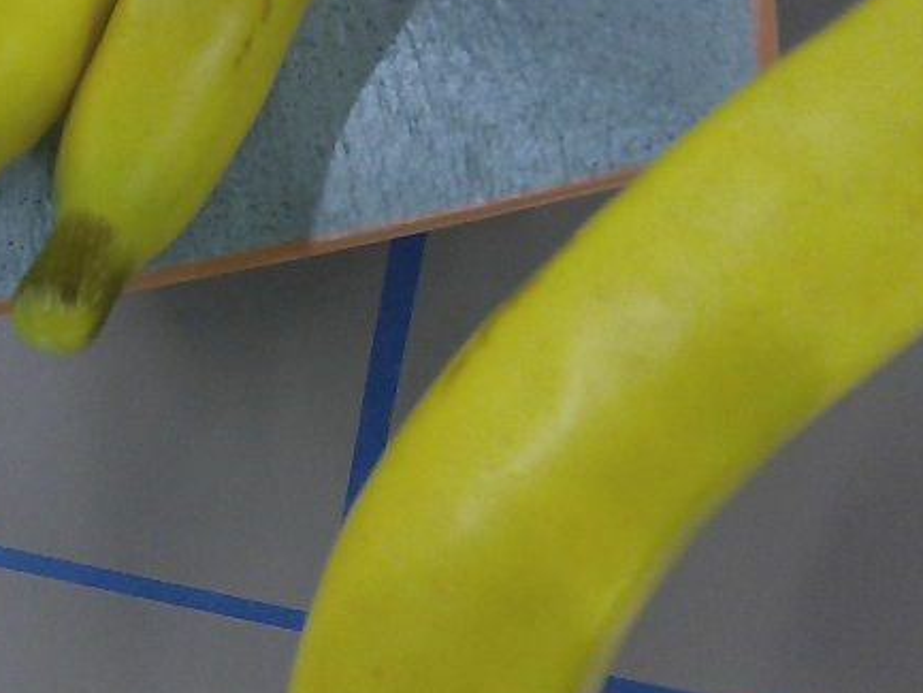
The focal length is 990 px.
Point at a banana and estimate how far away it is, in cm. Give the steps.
Pixel: (847, 201)
Endpoints: (570, 245), (785, 442)
Size in pixels = sqrt((785 - 570)^2 + (442 - 245)^2) = 292 px
Real size ≈ 2.9 cm
Distance from the camera = focal length * real size / size in pixels = 990 * 2.9 / 292 = 9.8 cm
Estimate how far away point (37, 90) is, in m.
0.20
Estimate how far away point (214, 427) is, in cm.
33.3
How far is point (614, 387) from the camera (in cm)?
9.8
